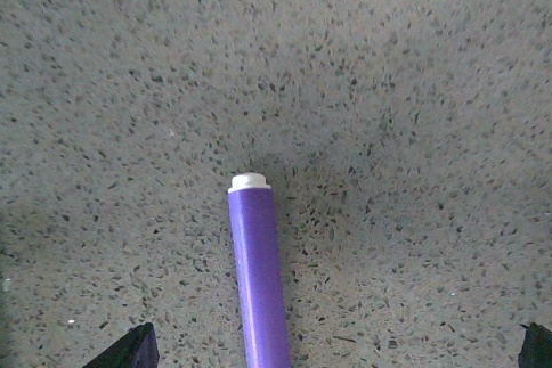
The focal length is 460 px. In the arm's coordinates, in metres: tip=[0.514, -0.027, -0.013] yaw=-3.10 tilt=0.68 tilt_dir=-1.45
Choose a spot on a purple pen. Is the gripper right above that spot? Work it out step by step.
Purple pen: pixel (251, 194)
Spot straight below the gripper: (325, 332)
Offset right in the image ≈ -0.026 m
Offset up in the image ≈ 0.046 m
Image right, in the arm's axes = (cos(yaw), sin(yaw)) = (cos(-3.10), sin(-3.10)) = (-0.999, -0.042)
Image up, in the arm's axes = (-sin(yaw), cos(yaw)) = (0.042, -0.999)
Move = offset right * image right + offset up * image up = -0.026 * (-0.999, -0.042) + 0.046 * (0.042, -0.999) = (0.028, -0.045) m
Goal = tip + move = (0.514, -0.027) + (0.028, -0.045) = (0.542, -0.072) m
Length of the move = sqrt(0.028^2 + (-0.045)^2) = 0.053 m
Lined up (within 0.02 m)? 0.053 >= 0.02, so no
